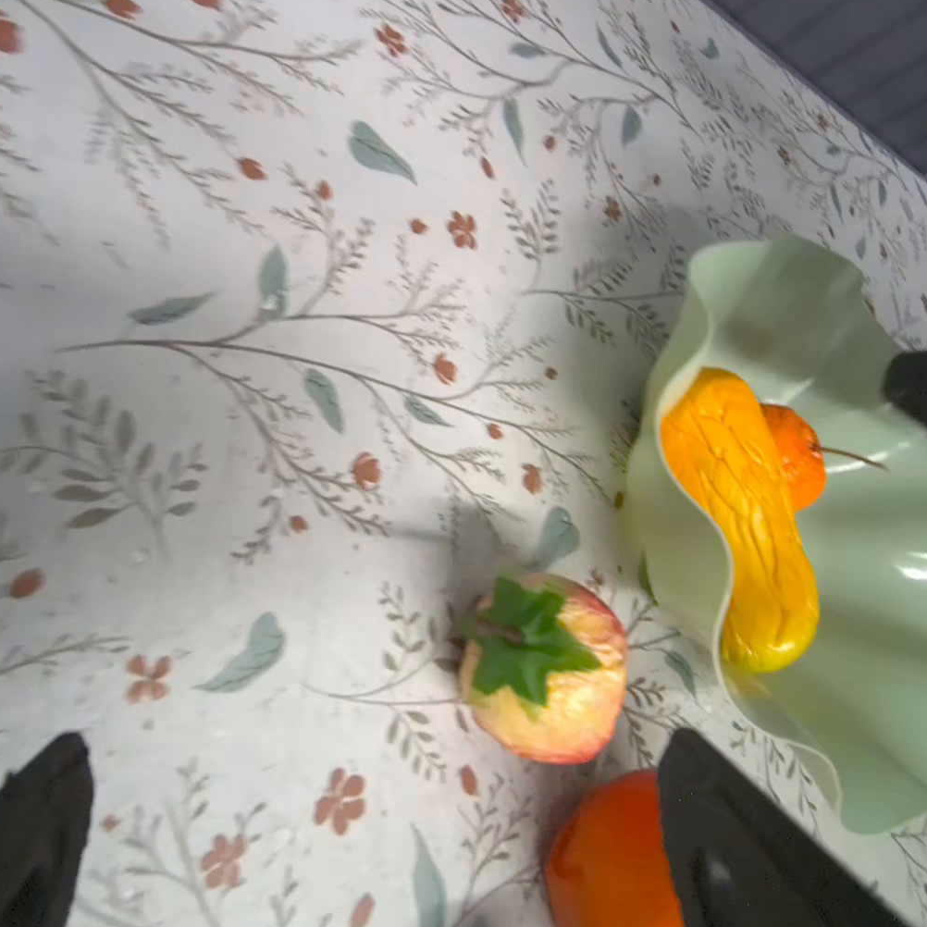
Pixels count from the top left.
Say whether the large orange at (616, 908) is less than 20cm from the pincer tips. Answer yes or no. yes
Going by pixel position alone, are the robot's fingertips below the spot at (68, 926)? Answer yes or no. no
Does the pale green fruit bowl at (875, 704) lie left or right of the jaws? right
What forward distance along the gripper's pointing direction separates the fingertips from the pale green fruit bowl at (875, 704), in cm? roughly 12.9cm
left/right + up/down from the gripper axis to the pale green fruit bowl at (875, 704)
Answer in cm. 22.7cm right, 14.7cm down
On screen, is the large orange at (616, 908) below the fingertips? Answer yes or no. yes
